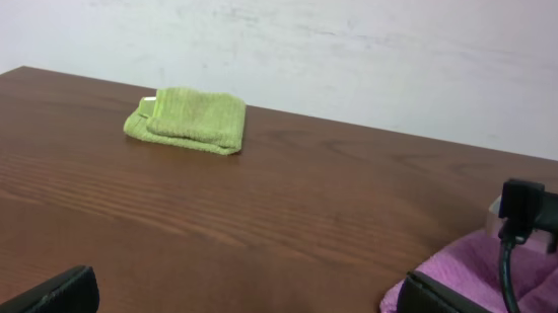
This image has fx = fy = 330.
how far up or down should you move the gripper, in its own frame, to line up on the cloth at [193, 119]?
You'd move 2.9 inches down.
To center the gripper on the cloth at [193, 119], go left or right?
Left, judging by the image.
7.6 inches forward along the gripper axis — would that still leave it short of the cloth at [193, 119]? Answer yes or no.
yes
